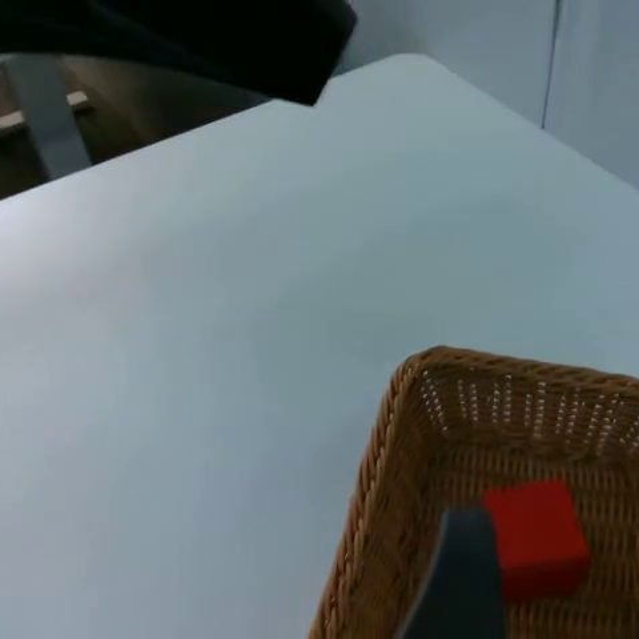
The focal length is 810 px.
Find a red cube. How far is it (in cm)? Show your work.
Pixel: (543, 553)
Edges: (524, 483), (551, 595)
Apparent size = sqrt((551 - 524)**2 + (595 - 483)**2) = 115 px
Physical size ~ 6.5 cm
Depth = focal length * physical size / apparent size = 810 * 6.5 / 115 = 45.8 cm
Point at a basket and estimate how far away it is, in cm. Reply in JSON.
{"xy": [473, 422], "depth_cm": 54.5}
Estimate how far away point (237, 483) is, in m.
0.541
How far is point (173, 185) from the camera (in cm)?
76.1
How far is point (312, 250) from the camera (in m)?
0.698
